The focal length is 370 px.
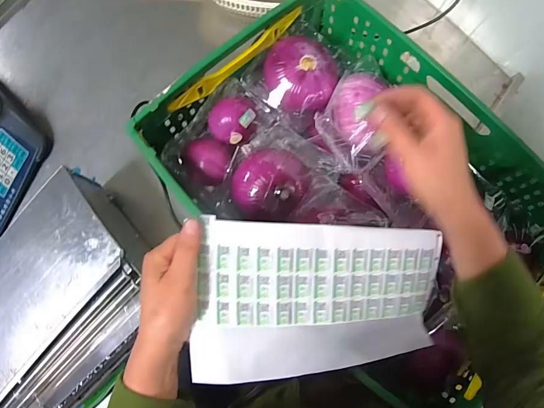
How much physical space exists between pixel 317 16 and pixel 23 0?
805mm

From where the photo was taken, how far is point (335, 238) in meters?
0.381

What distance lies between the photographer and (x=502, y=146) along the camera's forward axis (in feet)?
1.588

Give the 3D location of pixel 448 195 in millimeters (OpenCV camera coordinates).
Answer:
(157, -4, 306)

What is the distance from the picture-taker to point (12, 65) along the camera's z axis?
0.697 meters

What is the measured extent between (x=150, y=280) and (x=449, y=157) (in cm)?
29.7

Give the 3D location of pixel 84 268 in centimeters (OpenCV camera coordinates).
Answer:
(-27.3, 10.2, 48.4)

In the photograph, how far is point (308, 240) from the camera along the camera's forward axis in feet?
1.241

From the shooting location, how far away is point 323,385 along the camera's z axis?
0.507 meters

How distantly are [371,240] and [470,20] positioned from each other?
0.648 metres

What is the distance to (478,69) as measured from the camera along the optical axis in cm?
73.5

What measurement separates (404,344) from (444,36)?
2.323 feet

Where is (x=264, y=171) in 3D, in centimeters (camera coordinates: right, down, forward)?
(-1.0, -4.4, 50.0)

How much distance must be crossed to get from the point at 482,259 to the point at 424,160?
0.374 feet

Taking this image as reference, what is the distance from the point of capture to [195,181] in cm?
54.5

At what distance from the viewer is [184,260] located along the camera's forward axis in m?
0.345

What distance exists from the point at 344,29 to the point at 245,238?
1.403ft

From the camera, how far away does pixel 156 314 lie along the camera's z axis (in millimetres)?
327
